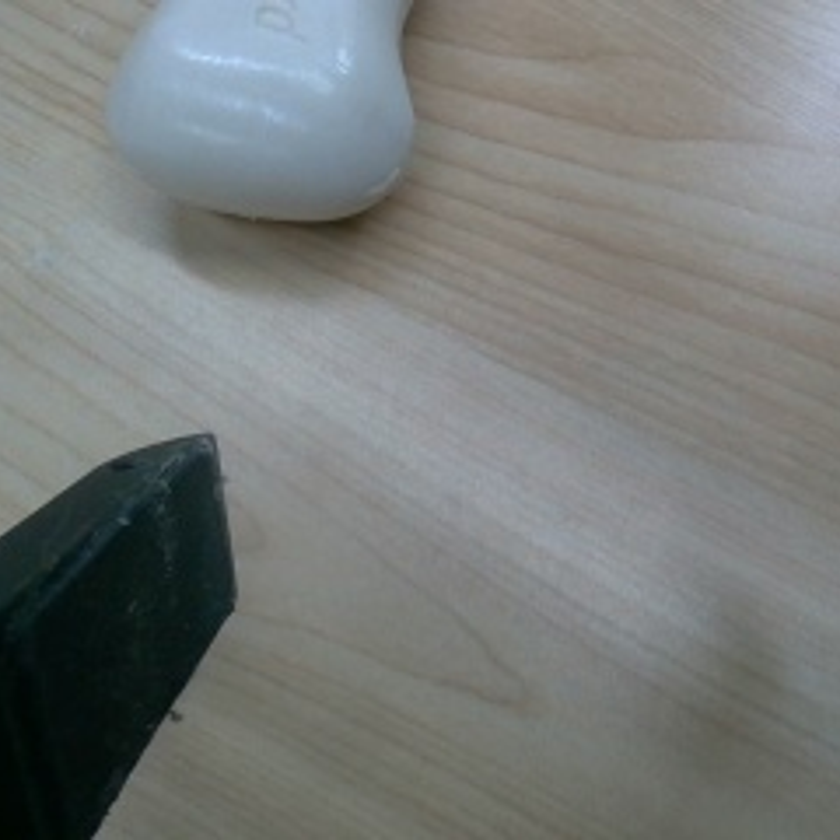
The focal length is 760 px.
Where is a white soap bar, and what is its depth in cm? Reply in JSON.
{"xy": [257, 110], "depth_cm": 12.0}
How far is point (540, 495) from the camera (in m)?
0.127
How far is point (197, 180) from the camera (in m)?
0.123
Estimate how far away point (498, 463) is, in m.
0.129
